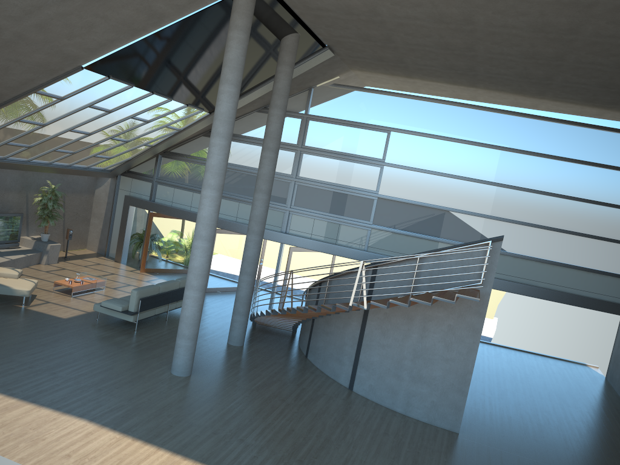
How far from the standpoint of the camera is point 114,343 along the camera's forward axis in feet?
35.4

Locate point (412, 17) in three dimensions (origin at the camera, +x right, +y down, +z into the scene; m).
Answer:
(1.83, -3.83, 9.57)

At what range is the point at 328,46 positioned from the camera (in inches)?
498

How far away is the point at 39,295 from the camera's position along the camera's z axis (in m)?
12.9

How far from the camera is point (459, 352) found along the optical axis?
9575 mm

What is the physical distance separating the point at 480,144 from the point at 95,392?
36.3 feet

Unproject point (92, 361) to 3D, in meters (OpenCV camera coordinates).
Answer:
(-3.94, 2.34, 9.76)

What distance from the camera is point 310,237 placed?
51.2ft

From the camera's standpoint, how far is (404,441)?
8.94 meters

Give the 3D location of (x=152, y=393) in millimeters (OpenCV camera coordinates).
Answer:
(-2615, 2675, 8936)

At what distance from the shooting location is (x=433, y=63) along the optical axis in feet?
41.0

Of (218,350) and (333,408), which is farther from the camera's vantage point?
(218,350)

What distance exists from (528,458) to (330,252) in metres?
7.51

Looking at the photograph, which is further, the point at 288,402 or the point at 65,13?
the point at 288,402

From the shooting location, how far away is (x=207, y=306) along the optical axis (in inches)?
582

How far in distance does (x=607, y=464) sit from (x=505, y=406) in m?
2.26

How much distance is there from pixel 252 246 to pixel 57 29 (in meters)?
5.53

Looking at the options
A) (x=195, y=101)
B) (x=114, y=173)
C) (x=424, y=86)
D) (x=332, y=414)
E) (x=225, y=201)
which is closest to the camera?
(x=332, y=414)

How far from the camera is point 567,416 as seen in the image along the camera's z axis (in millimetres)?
11577

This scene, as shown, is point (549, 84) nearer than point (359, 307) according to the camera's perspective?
No

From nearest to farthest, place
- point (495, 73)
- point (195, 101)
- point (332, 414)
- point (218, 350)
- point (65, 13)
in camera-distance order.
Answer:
point (65, 13), point (332, 414), point (218, 350), point (495, 73), point (195, 101)

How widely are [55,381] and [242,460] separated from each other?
351 centimetres

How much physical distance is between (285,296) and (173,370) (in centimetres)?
249
